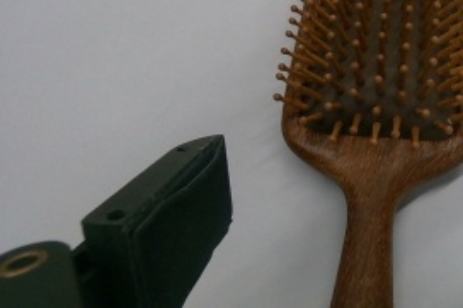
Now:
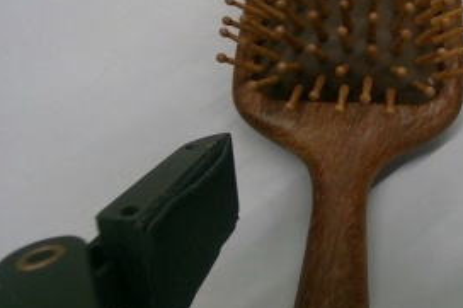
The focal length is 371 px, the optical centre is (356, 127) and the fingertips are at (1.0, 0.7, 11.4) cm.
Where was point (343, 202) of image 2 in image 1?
[374, 221]
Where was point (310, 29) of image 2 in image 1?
[350, 76]
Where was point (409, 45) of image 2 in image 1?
[432, 91]
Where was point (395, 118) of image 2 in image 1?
[419, 151]
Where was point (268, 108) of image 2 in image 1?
[311, 139]
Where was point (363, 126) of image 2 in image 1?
[391, 157]
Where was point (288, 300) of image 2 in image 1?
[324, 304]
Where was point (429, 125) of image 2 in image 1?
[448, 158]
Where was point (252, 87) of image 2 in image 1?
[302, 122]
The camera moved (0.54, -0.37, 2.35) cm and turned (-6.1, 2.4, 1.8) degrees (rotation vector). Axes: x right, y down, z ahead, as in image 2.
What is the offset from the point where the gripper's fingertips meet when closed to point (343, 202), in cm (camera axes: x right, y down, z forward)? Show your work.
Match in image 1: (374, 221)
Lens distortion: small
Corrected for the turn = (374, 221) rotated by (6.1, -2.4, -1.8) degrees = (360, 179)
Parallax in y = 179 − 202 = -23 px
Pixels from centre = 179 − 127 = 52 px
Depth = (focal length × move down − pixels from centre × move ahead) ÷ parallax = (371 × (-0.37) − 52 × 2.35) ÷ (-23) = (-137.27 − 122.2) ÷ (-23) = -259.47 ÷ (-23) = 11.3 cm
Right of the camera = (x − centre x) × depth ÷ focal length = (343 − 356) × 11.3 ÷ 371 = -0.4 cm
Down from the camera = (y − centre y) × depth ÷ focal length = (202 − 127) × 11.3 ÷ 371 = 2.3 cm
Offset = (right, down, depth) − fingertips = (-0.4, 2.3, 11.3) − (1.0, 0.7, 11.4) = (-1.4, 1.6, -0.1) cm
Would closing now pinch that exact spot? maybe
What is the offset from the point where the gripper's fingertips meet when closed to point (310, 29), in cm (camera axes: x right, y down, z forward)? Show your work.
Match in image 1: (350, 76)
Lens distortion: small
Corrected for the turn = (350, 76) rotated by (6.1, -2.4, -1.8) degrees = (332, 35)
Parallax in x = 332 − 310 = 22 px
Pixels from centre = 332 − 356 = -24 px
Depth = (focal length × move right − pixels from centre × move ahead) ÷ parallax = (371 × 0.54 − (-24) × 2.35) ÷ 22 = (200.34 − (-56.4)) ÷ 22 = 256.74 ÷ 22 = 11.7 cm
Right of the camera = (x − centre x) × depth ÷ focal length = (310 − 356) × 11.7 ÷ 371 = -1.5 cm
Down from the camera = (y − centre y) × depth ÷ focal length = (29 − 127) × 11.7 ÷ 371 = -3.1 cm
Offset = (right, down, depth) − fingertips = (-1.5, -3.1, 11.7) − (1.0, 0.7, 11.4) = (-2.5, -3.8, 0.3) cm
Would closing now pinch that exact spot? no
